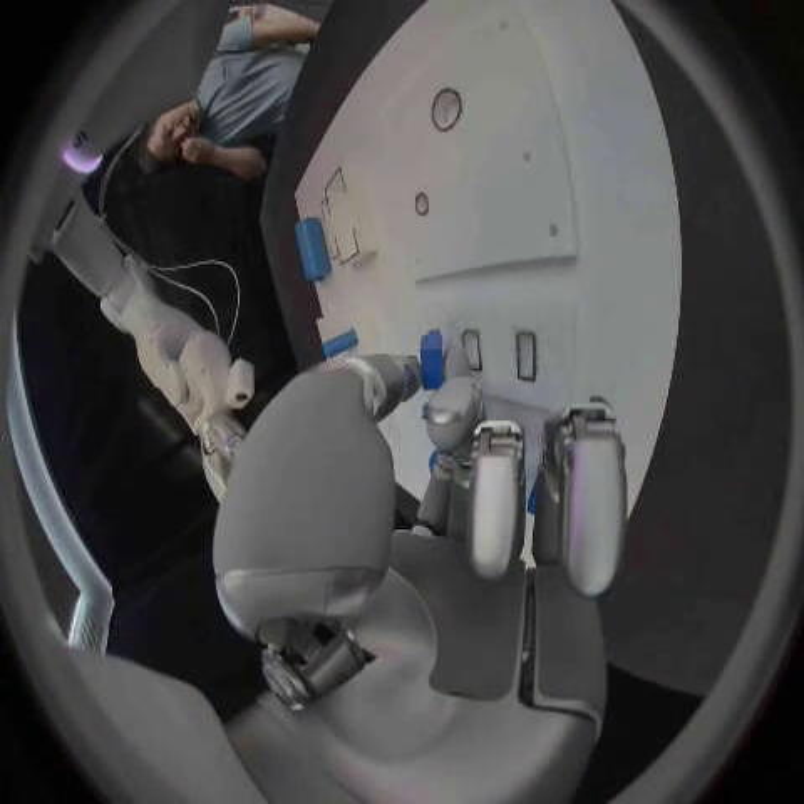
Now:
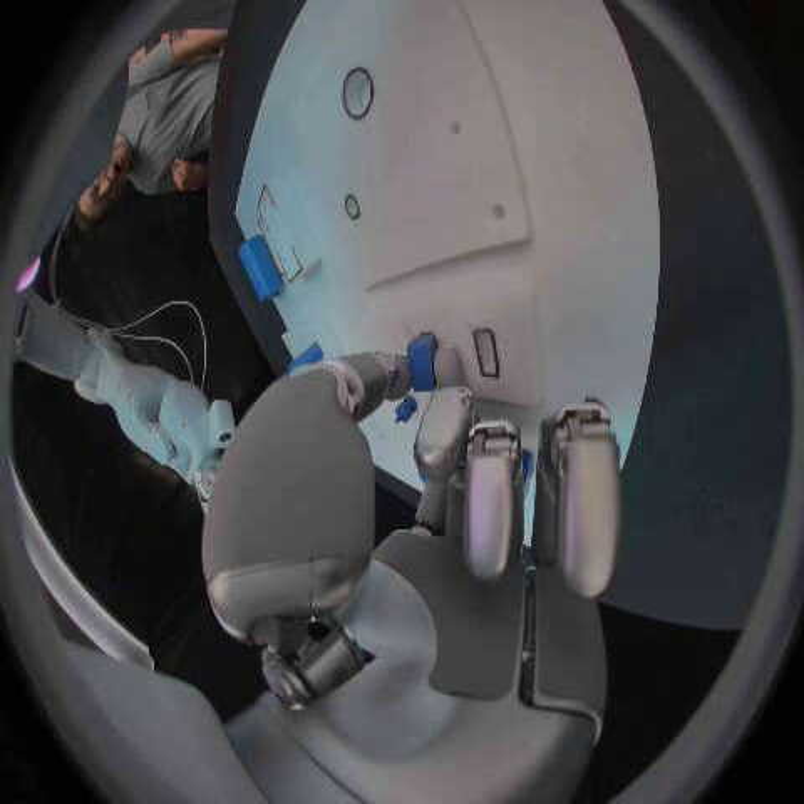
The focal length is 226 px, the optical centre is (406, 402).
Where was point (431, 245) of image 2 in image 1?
[490, 249]
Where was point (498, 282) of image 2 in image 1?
[544, 292]
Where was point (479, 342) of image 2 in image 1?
[521, 344]
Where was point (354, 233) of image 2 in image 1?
[418, 228]
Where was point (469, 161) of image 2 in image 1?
[534, 185]
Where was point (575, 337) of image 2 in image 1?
[605, 351]
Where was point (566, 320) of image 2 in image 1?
[599, 334]
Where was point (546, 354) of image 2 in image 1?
[579, 365]
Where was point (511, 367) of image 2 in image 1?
[547, 372]
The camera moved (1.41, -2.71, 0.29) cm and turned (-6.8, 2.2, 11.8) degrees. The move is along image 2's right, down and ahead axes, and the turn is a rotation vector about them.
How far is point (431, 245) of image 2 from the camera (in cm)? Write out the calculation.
Match in image 1: (490, 249)
Lens distortion: too large to triangulate
Estimated depth ≈ 9.8 cm
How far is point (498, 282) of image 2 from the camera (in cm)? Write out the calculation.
Match in image 1: (544, 292)
Lens distortion: too large to triangulate
Estimated depth ≈ 9.3 cm
